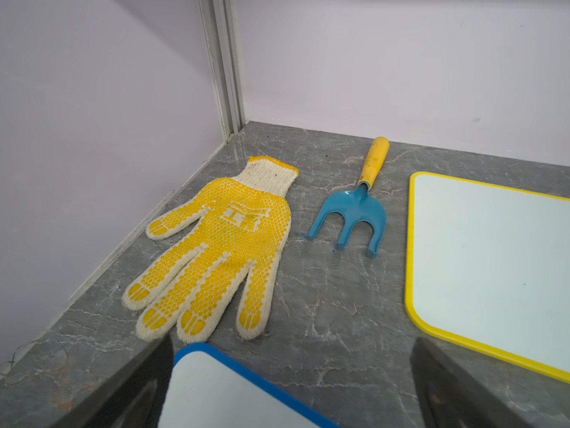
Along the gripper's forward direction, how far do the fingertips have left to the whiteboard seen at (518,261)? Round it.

13cm or so.

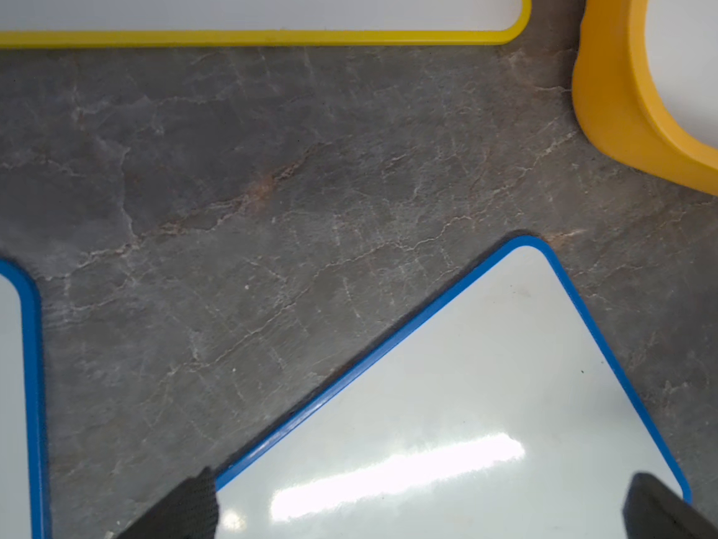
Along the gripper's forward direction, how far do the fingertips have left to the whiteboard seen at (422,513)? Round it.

9cm or so.

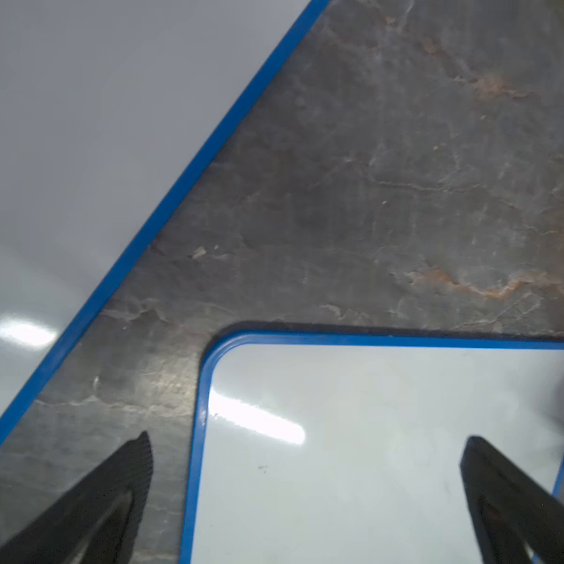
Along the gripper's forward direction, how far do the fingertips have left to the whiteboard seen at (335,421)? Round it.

6cm or so.

